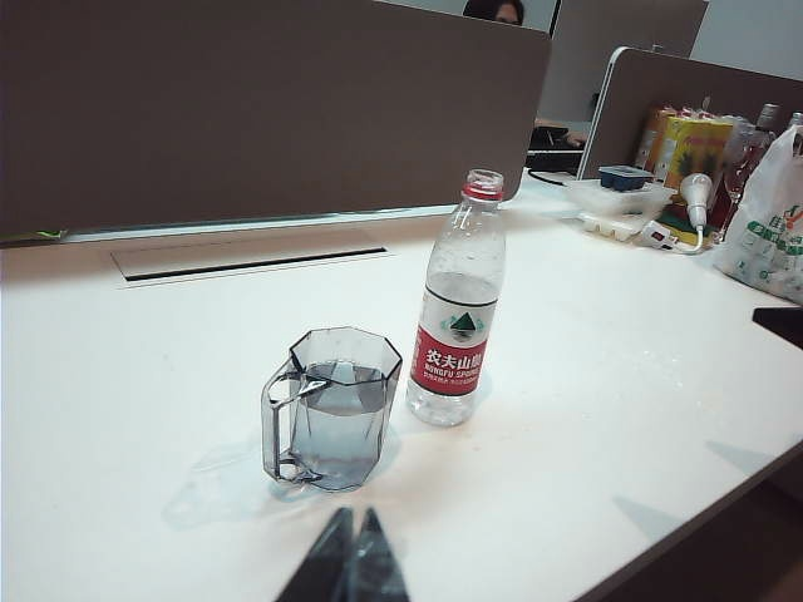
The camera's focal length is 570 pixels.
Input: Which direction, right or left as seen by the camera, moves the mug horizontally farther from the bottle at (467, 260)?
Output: Left.
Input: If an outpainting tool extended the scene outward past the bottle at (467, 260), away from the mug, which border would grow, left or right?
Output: Right.
